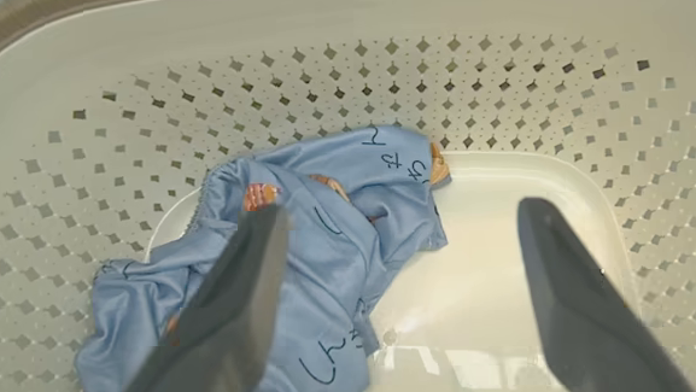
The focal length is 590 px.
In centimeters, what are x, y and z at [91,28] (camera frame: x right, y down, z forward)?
(-8.6, -5.7, 20.2)

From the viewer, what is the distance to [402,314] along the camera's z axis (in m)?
0.30

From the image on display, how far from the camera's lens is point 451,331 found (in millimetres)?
300

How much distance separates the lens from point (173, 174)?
0.907 feet

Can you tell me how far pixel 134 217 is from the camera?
276 millimetres

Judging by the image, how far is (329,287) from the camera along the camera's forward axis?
0.885ft

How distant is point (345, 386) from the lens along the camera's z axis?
0.892 ft

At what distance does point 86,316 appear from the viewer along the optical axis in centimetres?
26.6

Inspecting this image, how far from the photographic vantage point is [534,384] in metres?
0.30

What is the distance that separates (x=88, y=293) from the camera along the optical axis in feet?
0.87

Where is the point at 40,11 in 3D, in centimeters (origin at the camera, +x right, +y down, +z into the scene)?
(-9.8, -5.9, 19.2)

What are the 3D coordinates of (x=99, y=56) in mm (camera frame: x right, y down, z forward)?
(-87, -50, 213)
